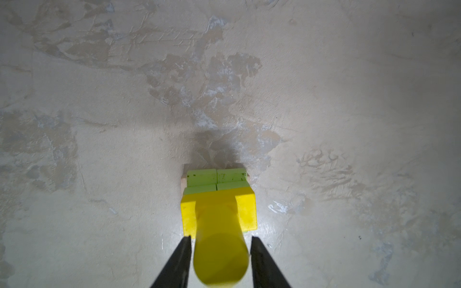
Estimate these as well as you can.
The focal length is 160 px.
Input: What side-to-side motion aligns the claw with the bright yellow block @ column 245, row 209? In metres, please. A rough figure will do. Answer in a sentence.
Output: To line the gripper up with the bright yellow block @ column 245, row 209, it needs to move 0.02 m right.
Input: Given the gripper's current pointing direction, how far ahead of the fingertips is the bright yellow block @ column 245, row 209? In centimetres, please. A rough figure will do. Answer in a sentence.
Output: The remaining forward travel before the fingers are even with the bright yellow block @ column 245, row 209 is 3 cm.
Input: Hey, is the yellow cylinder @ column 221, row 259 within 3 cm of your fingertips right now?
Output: yes
